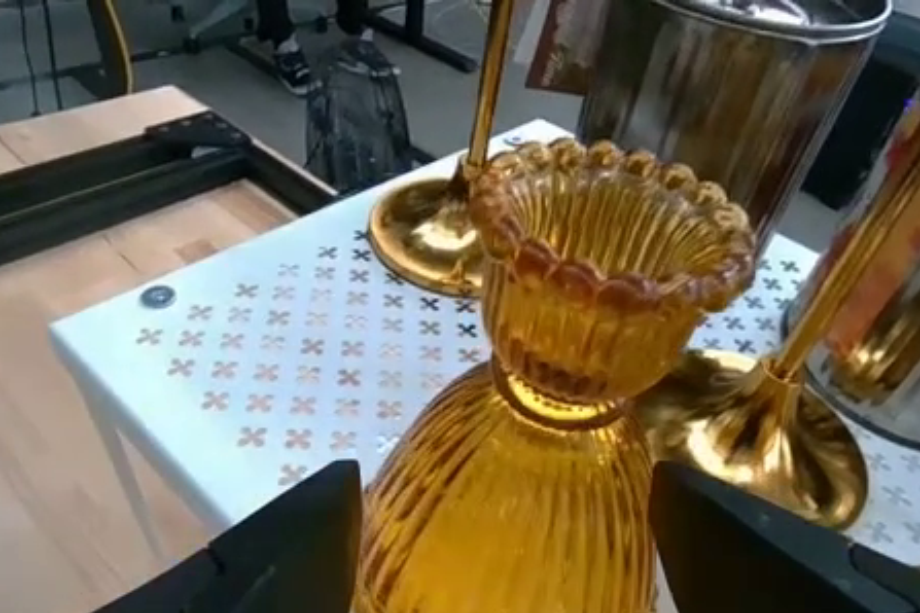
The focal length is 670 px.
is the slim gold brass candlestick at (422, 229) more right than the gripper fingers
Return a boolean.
false
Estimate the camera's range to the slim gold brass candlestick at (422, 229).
225 mm
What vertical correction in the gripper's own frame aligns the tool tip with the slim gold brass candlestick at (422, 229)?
up by 22 mm
